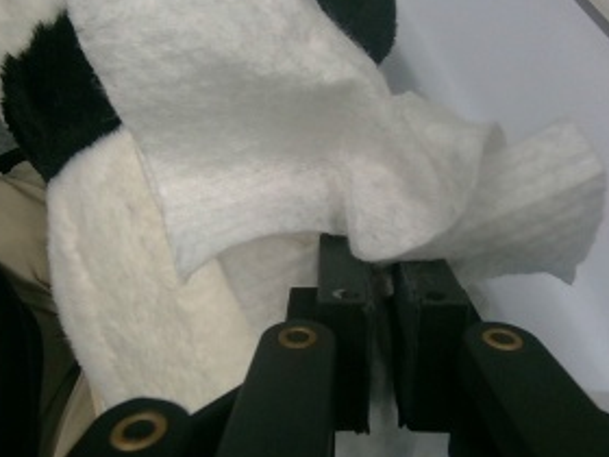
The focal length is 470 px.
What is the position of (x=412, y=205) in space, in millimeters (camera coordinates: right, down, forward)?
(20, -4, 88)

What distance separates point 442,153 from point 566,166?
0.078 ft

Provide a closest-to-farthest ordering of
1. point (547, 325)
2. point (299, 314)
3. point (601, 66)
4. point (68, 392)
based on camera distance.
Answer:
point (299, 314), point (547, 325), point (601, 66), point (68, 392)

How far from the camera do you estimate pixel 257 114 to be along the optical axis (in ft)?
0.30

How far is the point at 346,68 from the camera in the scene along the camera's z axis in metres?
0.09

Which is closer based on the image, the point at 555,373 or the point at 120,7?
the point at 555,373

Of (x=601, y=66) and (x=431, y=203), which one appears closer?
(x=431, y=203)

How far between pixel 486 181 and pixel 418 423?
0.04 meters

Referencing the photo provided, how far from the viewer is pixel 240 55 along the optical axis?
8.5cm

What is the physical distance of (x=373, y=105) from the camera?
8.8cm

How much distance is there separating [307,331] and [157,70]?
0.176 feet

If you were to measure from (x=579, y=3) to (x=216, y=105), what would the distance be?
25.3 cm

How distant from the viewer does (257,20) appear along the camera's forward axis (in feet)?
0.28

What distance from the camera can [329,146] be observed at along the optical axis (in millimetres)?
93

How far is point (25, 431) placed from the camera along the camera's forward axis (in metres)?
0.31

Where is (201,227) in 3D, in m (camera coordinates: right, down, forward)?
(-0.020, 0.000, 0.094)

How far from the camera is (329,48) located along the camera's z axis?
8.6 centimetres

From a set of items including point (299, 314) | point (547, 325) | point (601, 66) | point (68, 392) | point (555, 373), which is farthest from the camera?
point (68, 392)

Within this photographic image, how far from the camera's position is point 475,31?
255 millimetres

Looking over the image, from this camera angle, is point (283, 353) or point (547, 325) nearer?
point (283, 353)

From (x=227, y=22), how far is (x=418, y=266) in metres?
0.06

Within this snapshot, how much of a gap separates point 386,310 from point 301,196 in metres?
0.03

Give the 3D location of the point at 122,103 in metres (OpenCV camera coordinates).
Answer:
(-0.034, -0.023, 0.089)
